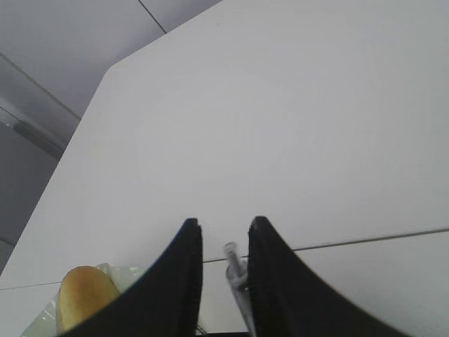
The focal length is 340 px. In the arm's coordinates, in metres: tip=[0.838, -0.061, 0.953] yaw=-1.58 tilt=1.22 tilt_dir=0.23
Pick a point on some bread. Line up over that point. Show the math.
Bread: at (88, 291)
Spot straight below the gripper: below the picture
Offset right in the picture ≈ -0.227 m
Offset up in the picture ≈ 0.061 m
Picture right, in the arm's axes = (cos(yaw), sin(yaw)) = (cos(-1.58), sin(-1.58)) = (-0.009, -1.000)
Picture up, in the arm's axes = (-sin(yaw), cos(yaw)) = (1.000, -0.009)
Move = offset right * picture right + offset up * picture up = -0.227 * (-0.009, -1.000) + 0.061 * (1.000, -0.009) = (0.063, 0.226) m
Target = tip + move = (0.838, -0.061) + (0.063, 0.226) = (0.901, 0.165) m
Length of the move = sqrt(0.063^2 + 0.226^2) = 0.235 m
Lined up to begin with (within 0.02 m)? 0.235 >= 0.02, so no
